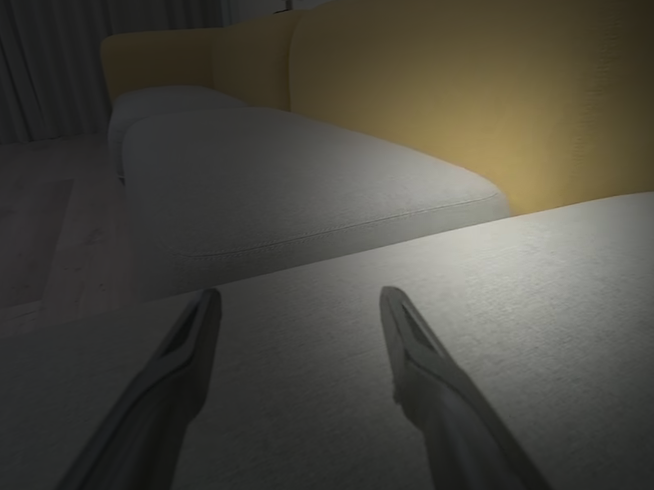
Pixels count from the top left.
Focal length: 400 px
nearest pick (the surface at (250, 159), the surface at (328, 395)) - The surface at (328, 395)
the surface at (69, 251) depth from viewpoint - 1200 millimetres
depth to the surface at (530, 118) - 656 millimetres
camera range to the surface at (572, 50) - 587 millimetres
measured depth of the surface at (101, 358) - 231 millimetres
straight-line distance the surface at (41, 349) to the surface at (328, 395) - 196 millimetres
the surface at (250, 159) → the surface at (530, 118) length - 454 millimetres
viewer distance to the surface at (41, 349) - 245 millimetres
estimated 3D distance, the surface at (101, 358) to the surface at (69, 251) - 1183 millimetres
